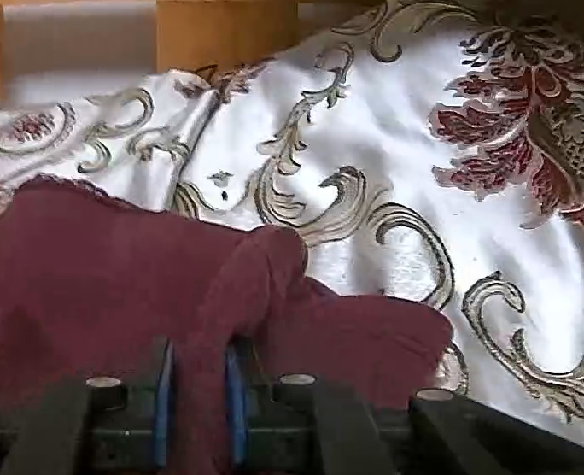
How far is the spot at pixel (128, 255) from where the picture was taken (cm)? 24.7 cm.
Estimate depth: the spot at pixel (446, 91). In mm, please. It's roughly 339 mm from the lens.
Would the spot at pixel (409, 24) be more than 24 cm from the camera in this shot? yes
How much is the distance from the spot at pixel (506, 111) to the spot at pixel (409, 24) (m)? Around 0.118 m.
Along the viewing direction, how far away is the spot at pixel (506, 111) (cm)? Close to 31.1 cm.
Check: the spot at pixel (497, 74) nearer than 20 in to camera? yes
